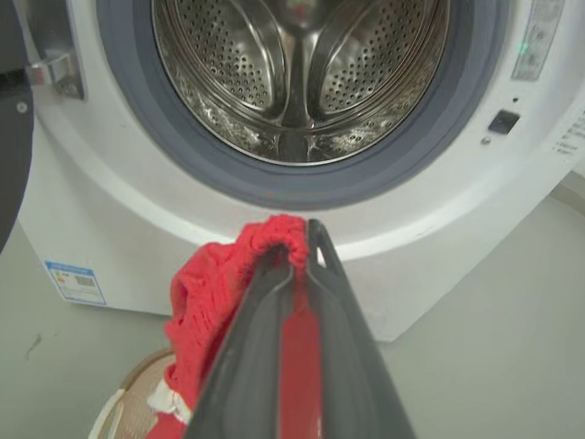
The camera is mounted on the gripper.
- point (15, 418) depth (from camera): 0.43 m
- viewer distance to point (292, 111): 0.69 m
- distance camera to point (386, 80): 0.64 m
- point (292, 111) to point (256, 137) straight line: 0.10 m
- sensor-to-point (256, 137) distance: 0.68 m
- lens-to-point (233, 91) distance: 0.67 m
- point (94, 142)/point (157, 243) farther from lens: point (157, 243)
